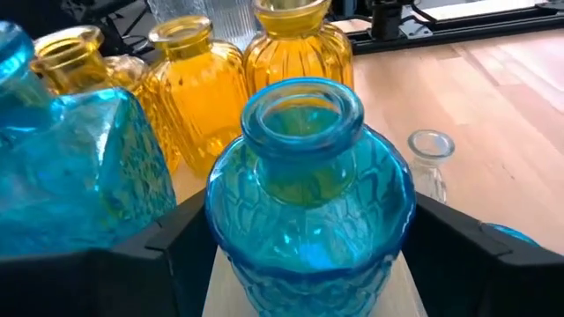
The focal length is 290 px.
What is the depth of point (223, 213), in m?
0.087
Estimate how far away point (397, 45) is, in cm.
58.2
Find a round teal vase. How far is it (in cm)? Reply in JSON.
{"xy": [307, 194], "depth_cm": 8.2}
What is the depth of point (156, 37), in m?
0.156
